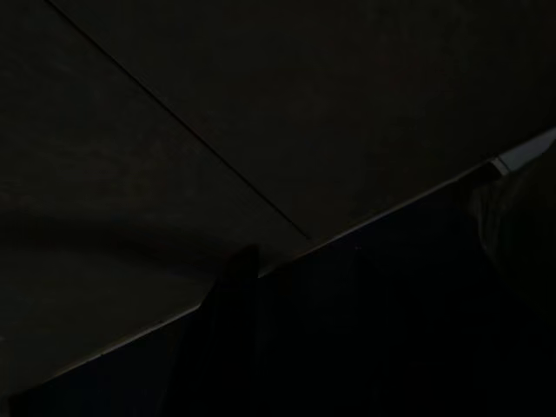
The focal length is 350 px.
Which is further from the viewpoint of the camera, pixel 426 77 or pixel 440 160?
pixel 440 160

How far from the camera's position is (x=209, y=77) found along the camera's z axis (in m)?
0.291

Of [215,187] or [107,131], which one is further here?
[215,187]

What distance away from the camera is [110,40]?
24.0 cm

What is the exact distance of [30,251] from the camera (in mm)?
407

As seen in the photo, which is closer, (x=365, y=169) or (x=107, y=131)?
(x=107, y=131)

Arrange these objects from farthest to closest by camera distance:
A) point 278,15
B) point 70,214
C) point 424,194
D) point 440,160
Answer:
point 424,194 → point 440,160 → point 70,214 → point 278,15

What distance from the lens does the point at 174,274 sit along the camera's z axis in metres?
0.583

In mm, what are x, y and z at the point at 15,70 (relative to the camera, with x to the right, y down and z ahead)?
(-179, -91, 241)

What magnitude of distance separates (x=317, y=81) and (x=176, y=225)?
10.09 inches

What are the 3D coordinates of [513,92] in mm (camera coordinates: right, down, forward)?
(304, -145, 456)

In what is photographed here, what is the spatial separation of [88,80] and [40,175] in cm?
12.1

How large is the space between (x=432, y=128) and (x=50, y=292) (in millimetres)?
572

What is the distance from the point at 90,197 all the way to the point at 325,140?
264mm

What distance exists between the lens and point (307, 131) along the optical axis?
38.9 cm

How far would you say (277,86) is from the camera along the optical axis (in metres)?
0.323

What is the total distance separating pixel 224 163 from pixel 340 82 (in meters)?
0.148

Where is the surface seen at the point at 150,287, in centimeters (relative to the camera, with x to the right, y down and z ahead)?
(-21.6, 14.0, 59.7)

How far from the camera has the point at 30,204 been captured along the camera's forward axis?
34.9cm

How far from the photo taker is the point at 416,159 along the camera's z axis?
529 mm

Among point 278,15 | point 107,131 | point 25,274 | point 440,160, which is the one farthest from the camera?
point 440,160

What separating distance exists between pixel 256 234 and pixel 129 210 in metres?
0.212

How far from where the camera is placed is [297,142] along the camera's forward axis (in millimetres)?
401
